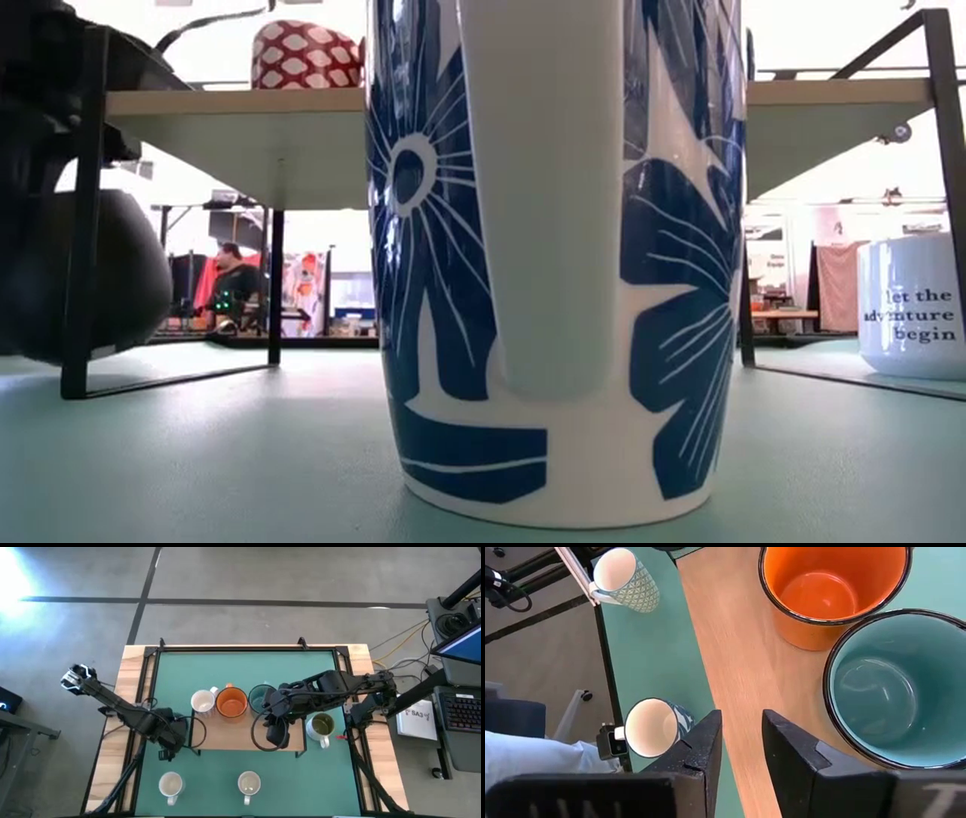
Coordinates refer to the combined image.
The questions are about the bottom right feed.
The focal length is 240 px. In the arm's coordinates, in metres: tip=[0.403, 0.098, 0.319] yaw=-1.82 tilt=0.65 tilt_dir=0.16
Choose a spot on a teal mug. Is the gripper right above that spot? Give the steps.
Teal mug: pixel (896, 690)
Going straight down, the gripper lands at: (779, 733)
Gap right in the image ≈ 0.116 m
Gap up in the image ≈ 0.040 m
Image right, in the arm's axes = (cos(yaw), sin(yaw)) = (cos(-1.82), sin(-1.82)) = (-0.247, -0.969)
Image up, in the arm's axes = (-sin(yaw), cos(yaw)) = (0.969, -0.247)
Move = gap right × image right + gap up × image up = 0.116 × (-0.247, -0.969) + 0.040 × (0.969, -0.247) = (0.010, -0.122) m
Target = tip + move = (0.403, 0.098) + (0.010, -0.122) = (0.413, -0.024) m
Distance to move = √(0.010² + (-0.122)²) = 0.122 m
Lined up (within 0.02 m)? 0.122 ≥ 0.02, so no
